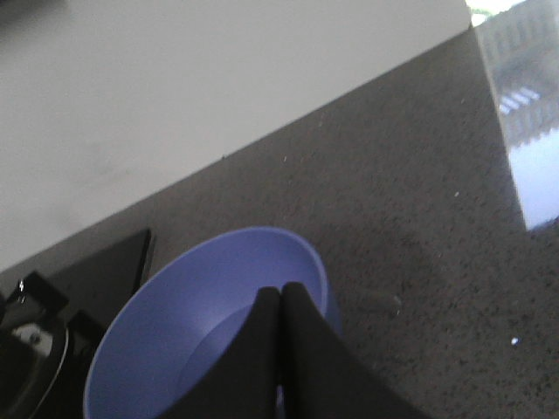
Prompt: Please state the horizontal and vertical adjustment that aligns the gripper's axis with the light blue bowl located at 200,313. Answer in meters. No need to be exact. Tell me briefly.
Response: It's 0.06m to the left and 0.11m down.

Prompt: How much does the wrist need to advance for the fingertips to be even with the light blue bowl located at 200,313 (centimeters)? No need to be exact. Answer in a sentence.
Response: Along the tool axis, the light blue bowl located at 200,313 sits beyond the tool tip by 16cm.

